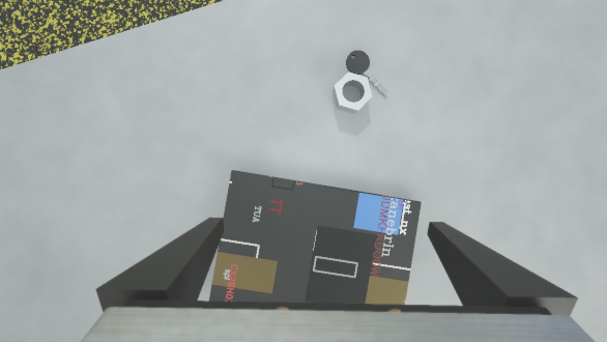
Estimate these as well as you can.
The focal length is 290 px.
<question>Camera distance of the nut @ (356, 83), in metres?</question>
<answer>0.275</answer>
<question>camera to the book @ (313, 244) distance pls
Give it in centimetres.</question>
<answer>26.9</answer>
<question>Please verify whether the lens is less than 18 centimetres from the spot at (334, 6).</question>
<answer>nope</answer>
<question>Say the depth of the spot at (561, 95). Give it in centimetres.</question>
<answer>29.0</answer>
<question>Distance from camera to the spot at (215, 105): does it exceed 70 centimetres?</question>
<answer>nope</answer>
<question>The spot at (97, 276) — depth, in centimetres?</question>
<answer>27.9</answer>
